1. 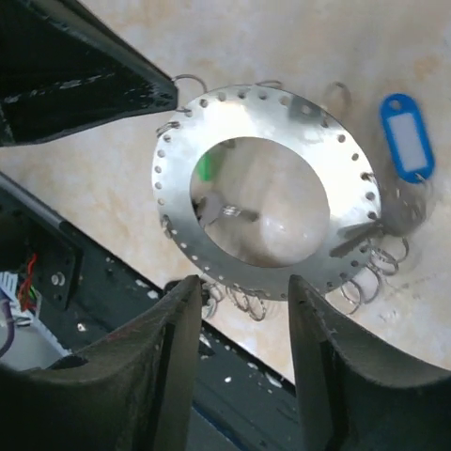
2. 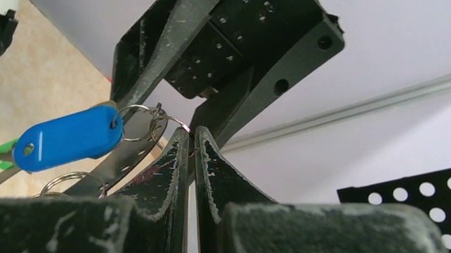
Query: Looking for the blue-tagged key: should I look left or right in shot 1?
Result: right
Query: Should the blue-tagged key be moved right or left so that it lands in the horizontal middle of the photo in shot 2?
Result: right
